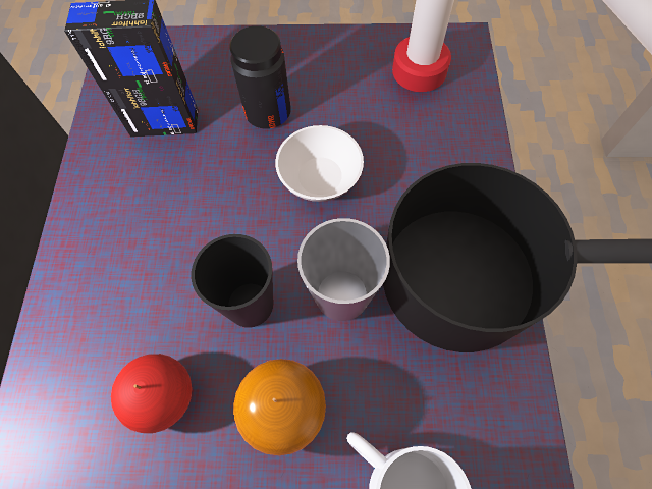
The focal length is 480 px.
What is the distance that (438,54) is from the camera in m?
0.602

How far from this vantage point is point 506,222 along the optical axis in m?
0.533

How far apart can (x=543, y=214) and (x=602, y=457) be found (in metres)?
0.981

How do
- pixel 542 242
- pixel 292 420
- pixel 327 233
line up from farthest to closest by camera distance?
pixel 542 242 → pixel 327 233 → pixel 292 420

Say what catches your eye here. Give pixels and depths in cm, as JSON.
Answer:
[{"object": "cup", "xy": [343, 266], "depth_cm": 51.9}, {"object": "box", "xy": [133, 65], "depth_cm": 50.6}, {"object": "mug", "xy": [411, 468], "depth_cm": 44.7}, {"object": "pot", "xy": [485, 256], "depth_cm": 53.3}]

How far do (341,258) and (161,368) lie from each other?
0.204 metres

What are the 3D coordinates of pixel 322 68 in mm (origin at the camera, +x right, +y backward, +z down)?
(-5, -655, -239)

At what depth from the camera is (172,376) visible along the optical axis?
43.5 centimetres

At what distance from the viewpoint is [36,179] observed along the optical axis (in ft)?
2.771

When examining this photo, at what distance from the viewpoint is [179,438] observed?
0.465 metres

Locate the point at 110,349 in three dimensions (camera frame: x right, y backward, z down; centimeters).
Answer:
(-22.4, -50.2, 11.0)

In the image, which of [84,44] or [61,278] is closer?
[84,44]

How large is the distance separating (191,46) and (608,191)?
4.302ft

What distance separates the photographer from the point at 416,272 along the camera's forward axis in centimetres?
52.7

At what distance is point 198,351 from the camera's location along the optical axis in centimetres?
49.9

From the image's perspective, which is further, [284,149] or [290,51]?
[290,51]

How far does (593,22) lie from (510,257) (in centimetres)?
165.2

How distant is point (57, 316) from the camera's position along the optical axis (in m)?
0.518
